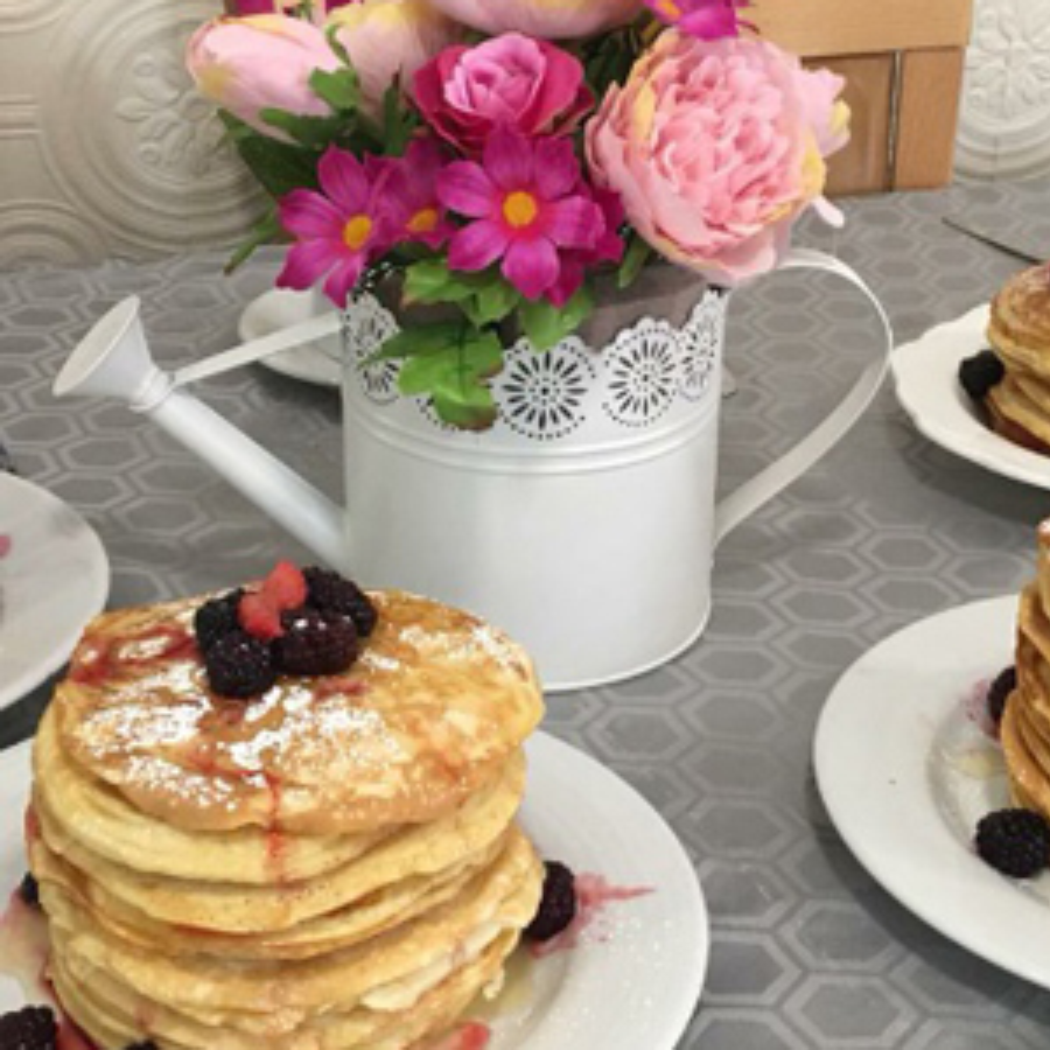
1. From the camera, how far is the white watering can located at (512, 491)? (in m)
Maybe 1.065 m.
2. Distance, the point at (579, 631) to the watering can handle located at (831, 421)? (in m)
Best guess: 0.126 m.
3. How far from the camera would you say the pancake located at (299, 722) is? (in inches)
The depth is 35.5 in.
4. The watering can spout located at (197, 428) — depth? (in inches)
43.1 in or so.
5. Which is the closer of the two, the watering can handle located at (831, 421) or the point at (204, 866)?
That would be the point at (204, 866).
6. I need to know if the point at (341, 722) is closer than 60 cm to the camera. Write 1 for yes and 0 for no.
0
